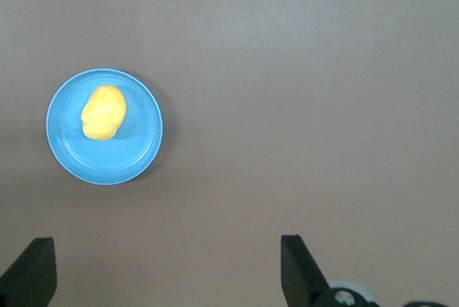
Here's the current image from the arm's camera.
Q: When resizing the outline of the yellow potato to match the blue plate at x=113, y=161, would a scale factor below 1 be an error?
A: yes
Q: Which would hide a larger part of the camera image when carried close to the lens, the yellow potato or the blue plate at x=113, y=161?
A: the blue plate
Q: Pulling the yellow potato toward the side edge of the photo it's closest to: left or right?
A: left
